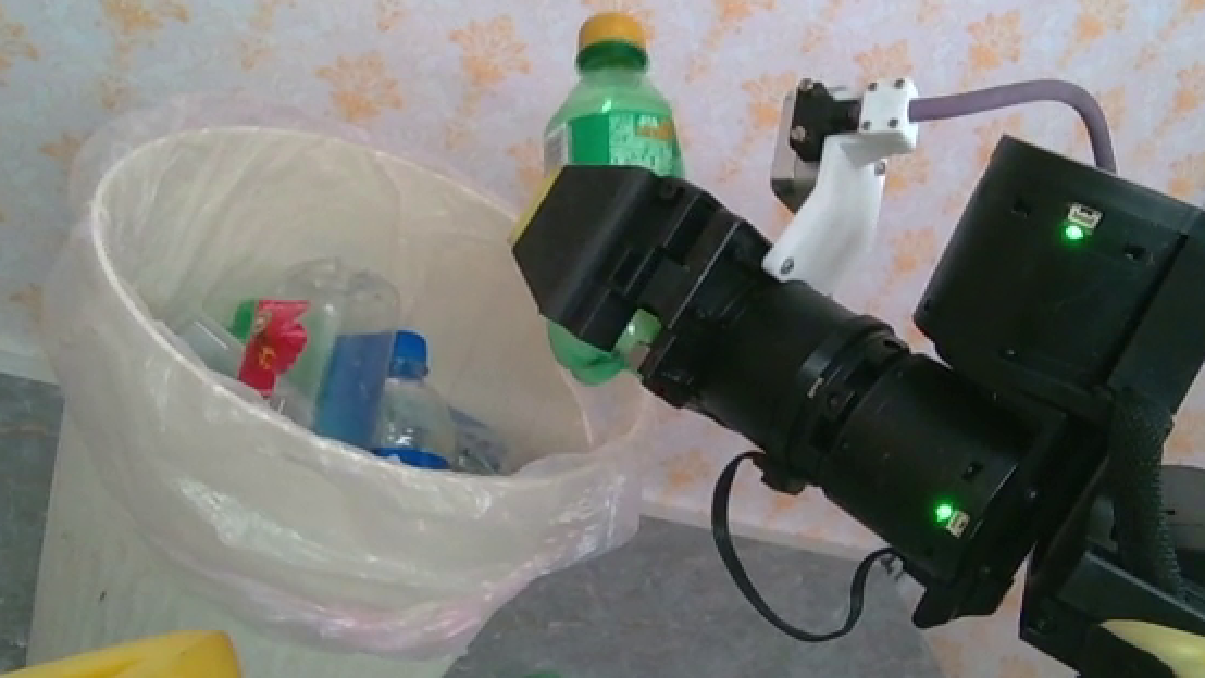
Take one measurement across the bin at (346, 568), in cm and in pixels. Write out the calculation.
Physical size ≈ 32.8 cm
Edges: (33, 622), (508, 211)
Apparent size = √((508 − 33)² + (622 − 211)²) = 628 px
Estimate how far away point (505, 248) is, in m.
0.524
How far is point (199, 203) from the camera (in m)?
0.435
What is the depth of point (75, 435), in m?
0.353
